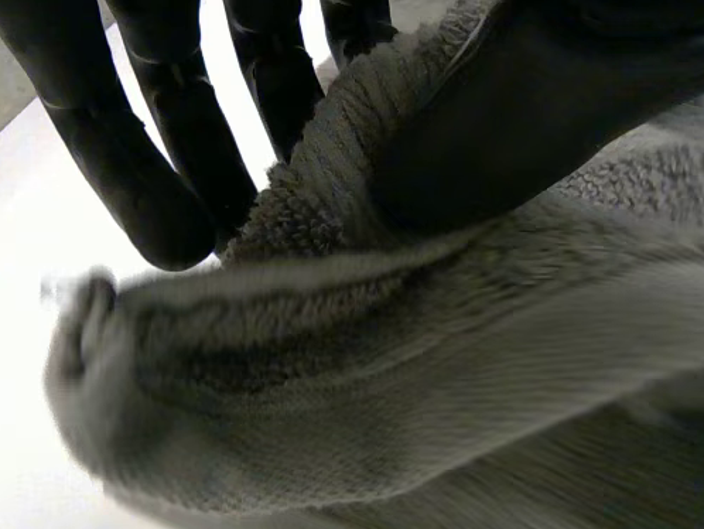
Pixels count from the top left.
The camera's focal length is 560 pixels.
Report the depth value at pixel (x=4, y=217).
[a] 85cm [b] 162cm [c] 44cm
c
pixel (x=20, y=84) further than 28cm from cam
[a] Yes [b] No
a
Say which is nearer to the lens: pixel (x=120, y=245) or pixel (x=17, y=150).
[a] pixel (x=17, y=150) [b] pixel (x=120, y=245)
b
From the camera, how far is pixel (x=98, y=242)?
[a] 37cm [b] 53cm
a
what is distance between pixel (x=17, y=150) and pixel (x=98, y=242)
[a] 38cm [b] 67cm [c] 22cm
c
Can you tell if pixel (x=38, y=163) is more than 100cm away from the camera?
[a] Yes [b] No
b
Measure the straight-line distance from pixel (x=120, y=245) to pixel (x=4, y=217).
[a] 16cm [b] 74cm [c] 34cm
a
